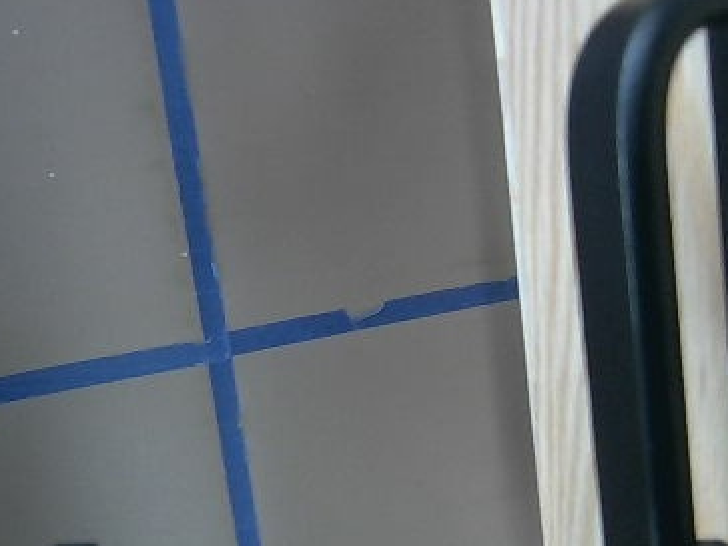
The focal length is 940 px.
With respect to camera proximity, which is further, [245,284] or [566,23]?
[245,284]

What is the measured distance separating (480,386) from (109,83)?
19.2 centimetres

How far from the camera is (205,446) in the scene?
0.360m

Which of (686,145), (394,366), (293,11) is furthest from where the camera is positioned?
(394,366)

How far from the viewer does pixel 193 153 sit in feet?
1.137

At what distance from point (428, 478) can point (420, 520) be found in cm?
1.9

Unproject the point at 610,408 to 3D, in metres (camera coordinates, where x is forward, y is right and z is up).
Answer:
(0.132, 0.034, -0.019)

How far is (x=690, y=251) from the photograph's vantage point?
17.7 centimetres

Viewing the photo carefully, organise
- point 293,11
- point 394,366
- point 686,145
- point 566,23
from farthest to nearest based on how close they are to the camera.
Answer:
point 394,366, point 293,11, point 566,23, point 686,145

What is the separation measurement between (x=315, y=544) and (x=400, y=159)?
0.527 ft

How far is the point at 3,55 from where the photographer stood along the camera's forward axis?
32.0cm

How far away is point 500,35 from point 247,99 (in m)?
0.105

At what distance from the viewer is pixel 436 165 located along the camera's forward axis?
1.249 ft

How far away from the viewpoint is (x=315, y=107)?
0.361 metres

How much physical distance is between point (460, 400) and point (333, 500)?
0.068 m

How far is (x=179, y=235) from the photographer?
348 millimetres

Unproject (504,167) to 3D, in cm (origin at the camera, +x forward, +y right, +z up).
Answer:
(39.1, 5.7, 4.3)

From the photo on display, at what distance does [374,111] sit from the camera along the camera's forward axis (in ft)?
1.210

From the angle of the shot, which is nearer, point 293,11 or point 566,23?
point 566,23

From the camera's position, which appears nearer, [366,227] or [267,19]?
[267,19]

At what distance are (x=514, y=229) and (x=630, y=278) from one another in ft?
0.891

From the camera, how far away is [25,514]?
0.339 meters

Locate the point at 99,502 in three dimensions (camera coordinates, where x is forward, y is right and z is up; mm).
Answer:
(348, -101, -87)
